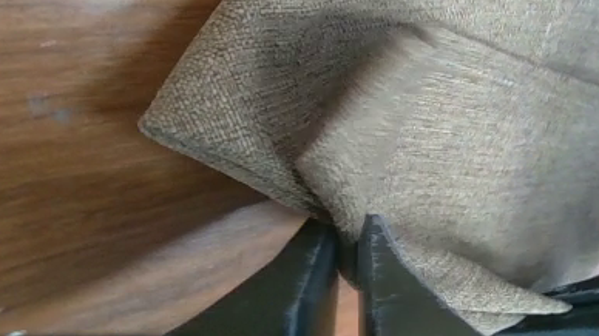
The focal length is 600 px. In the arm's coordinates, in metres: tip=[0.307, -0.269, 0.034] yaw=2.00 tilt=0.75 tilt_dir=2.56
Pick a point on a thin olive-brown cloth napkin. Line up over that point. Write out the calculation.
Thin olive-brown cloth napkin: at (487, 50)
Going straight down, the gripper lands at: (348, 224)
Error right in the picture ~ 0.065 m
Error up in the picture ~ 0.027 m
Picture right, in the arm's axes = (cos(yaw), sin(yaw)) = (cos(2.00), sin(2.00)) = (-0.416, 0.909)
Picture up, in the arm's axes = (-sin(yaw), cos(yaw)) = (-0.909, -0.416)
Move = error right * picture right + error up * picture up = 0.065 * (-0.416, 0.909) + 0.027 * (-0.909, -0.416) = (-0.052, 0.048) m
New position = tip + move = (0.307, -0.269) + (-0.052, 0.048) = (0.255, -0.221) m
Length of the move = sqrt((-0.052)**2 + 0.048**2) = 0.071 m
Lined up before the move (within 0.02 m)? 0.071 >= 0.02, so no
